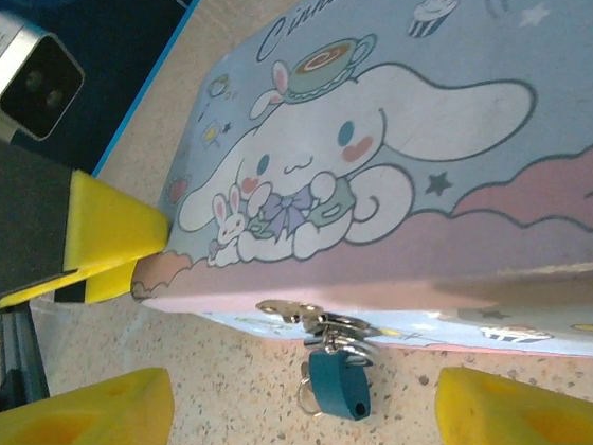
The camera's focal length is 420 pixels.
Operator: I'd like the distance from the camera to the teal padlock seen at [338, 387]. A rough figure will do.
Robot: 142 mm.
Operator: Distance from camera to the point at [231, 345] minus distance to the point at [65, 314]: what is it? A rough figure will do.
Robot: -204 mm.
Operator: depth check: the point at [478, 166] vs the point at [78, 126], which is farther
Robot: The point at [78, 126].
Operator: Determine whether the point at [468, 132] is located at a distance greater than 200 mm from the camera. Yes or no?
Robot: No.
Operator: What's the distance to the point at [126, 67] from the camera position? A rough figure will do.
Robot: 664 mm.
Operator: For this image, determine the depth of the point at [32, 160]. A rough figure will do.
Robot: 140 mm.
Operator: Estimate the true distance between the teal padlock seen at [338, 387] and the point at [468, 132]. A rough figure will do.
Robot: 96 mm.
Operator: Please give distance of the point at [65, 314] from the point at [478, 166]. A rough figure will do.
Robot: 459 mm.
